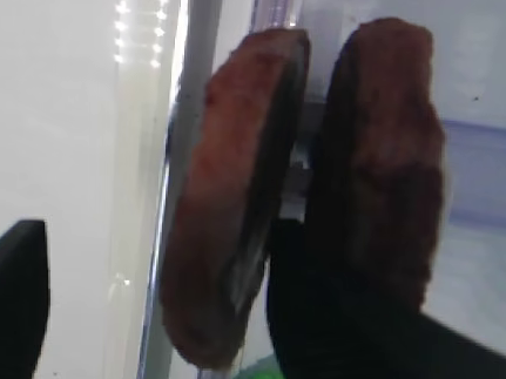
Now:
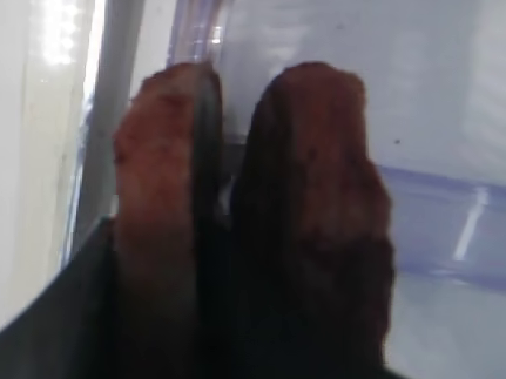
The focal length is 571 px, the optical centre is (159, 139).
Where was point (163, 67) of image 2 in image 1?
[249, 32]
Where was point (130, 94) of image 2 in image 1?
[214, 58]
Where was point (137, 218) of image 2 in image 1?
moved
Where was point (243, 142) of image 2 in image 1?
[323, 101]
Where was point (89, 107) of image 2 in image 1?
[178, 71]
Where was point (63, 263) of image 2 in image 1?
[154, 212]
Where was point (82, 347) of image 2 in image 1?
on the gripper
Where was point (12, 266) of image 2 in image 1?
[108, 216]
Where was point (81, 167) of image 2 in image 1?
[169, 125]
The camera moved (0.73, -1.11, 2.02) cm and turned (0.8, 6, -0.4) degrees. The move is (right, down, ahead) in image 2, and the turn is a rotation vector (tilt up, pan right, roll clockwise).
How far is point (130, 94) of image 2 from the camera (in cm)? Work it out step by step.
Match in image 1: (214, 58)
Lens distortion: small
Corrected for the turn = (214, 58) rotated by (-0.8, -6, 0.4) degrees = (155, 67)
Parallax in y = 67 − 94 = -27 px
Pixels from centre = 67 − 139 = -72 px
Depth = (focal length × move down − pixels from centre × move ahead) / parallax = (571 × (-1.11) − (-72) × 2.02) / (-27) = (-633.81 − (-145.44)) / (-27) = -488.37 / (-27) = 18.1 cm
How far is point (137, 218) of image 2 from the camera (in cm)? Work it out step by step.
Match in image 1: it moved, so can't triangulate
Depth by eye ≈ 9.3 cm
